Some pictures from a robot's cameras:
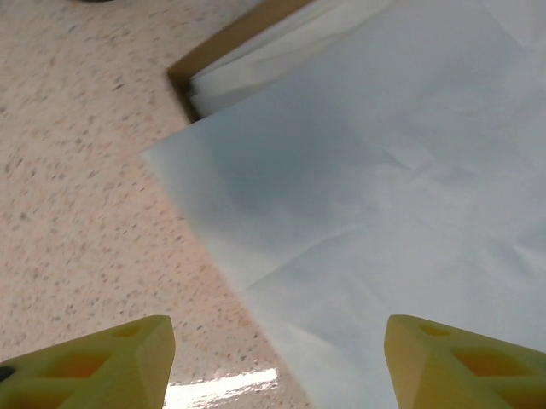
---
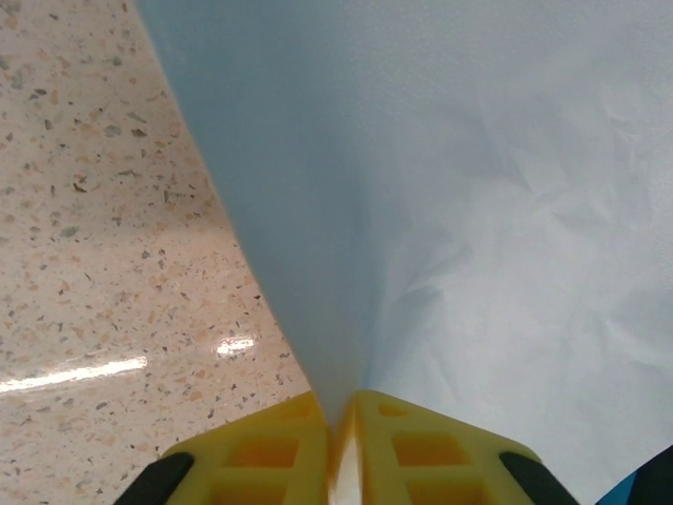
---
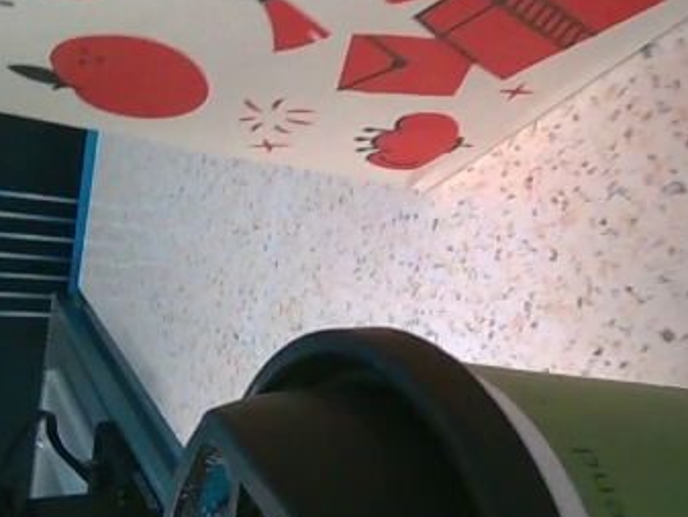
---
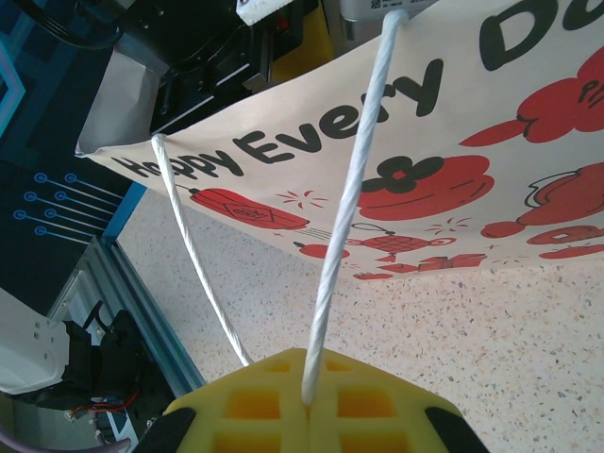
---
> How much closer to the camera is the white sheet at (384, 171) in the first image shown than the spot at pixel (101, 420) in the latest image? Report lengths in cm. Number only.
33.6
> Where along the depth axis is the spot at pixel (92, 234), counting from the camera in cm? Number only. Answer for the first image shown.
21.1
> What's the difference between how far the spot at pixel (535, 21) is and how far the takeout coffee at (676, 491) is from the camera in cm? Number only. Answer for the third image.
8.7
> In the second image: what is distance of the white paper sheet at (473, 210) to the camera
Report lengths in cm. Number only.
15.0
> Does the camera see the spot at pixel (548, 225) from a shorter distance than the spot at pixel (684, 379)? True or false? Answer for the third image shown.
False.
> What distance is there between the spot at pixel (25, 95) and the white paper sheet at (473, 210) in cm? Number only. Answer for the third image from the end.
13.9
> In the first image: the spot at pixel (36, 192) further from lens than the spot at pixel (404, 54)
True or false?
True.
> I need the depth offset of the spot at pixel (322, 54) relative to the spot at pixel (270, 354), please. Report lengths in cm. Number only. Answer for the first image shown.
-3.7
